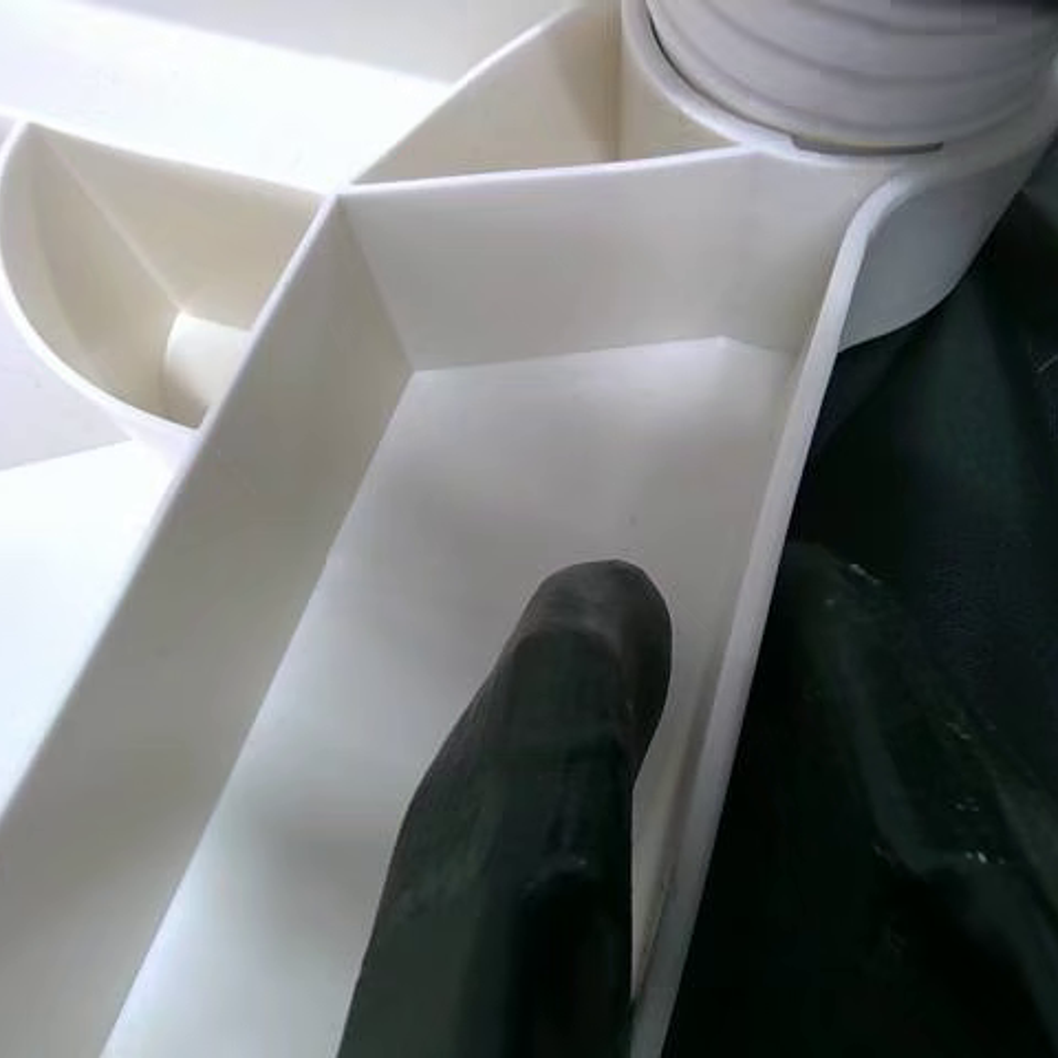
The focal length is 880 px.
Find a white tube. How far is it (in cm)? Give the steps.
Position in the image: (876, 76)
Edges: (684, 74), (1043, 74)
Apparent size = 1043 - 684 = 359 px
Actual size ≈ 4.2 cm
Distance from the camera = focal length * actual size / apparent size = 880 * 4.2 / 359 = 10.3 cm
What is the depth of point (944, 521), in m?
0.13
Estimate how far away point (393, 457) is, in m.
0.14
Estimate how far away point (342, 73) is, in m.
0.16
